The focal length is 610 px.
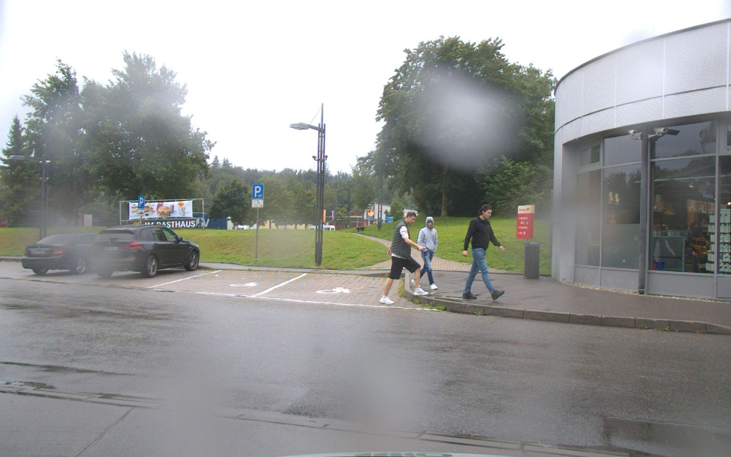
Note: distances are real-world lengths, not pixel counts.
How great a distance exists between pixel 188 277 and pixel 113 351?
1280 centimetres

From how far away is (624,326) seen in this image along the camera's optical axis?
32.5 feet

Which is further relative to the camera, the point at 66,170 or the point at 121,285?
the point at 66,170

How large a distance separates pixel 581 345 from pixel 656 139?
7.85 m

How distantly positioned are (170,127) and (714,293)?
45410 millimetres

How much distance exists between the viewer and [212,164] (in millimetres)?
55670

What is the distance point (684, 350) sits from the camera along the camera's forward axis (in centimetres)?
815

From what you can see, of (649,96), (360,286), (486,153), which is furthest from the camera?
(486,153)

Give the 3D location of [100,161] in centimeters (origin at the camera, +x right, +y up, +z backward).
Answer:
(-2178, 487, -4937)

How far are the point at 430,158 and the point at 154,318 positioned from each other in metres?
41.5

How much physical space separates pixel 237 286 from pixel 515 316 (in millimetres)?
8886

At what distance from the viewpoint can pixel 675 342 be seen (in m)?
8.61

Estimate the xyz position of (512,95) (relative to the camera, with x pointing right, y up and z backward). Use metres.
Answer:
(9.80, 8.57, -42.73)

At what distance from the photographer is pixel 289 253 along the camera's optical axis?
26991 mm

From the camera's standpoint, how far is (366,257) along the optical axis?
2487 cm

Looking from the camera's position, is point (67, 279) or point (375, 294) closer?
point (375, 294)

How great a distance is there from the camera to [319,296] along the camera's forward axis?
14.5 metres

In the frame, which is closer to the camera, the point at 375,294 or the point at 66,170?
the point at 375,294

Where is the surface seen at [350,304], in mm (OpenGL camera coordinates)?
(-436, -1596, -12913)

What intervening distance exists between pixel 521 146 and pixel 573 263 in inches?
1084

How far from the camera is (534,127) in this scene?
138 feet

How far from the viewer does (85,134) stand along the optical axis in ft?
191

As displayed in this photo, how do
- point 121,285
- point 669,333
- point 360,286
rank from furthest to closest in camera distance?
1. point 121,285
2. point 360,286
3. point 669,333
